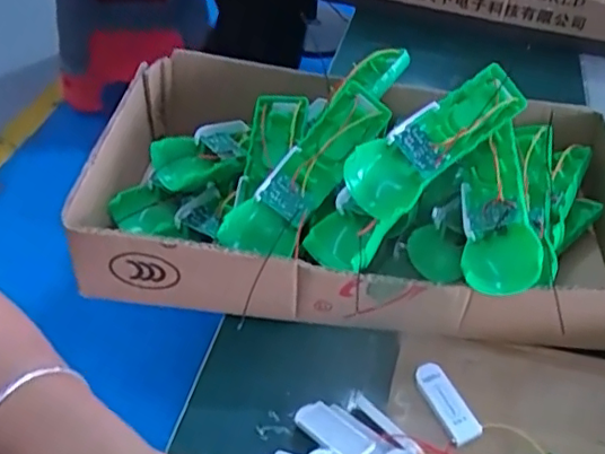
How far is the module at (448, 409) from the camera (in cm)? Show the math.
Endpoints: (422, 363), (471, 441)
Real size ~ 6.1 cm
Apparent size = sqrt((471 - 422)**2 + (441 - 363)**2) = 92 px
Focal length ~ 650 px
Depth = focal length * real size / apparent size = 650 * 6.1 / 92 = 43.1 cm
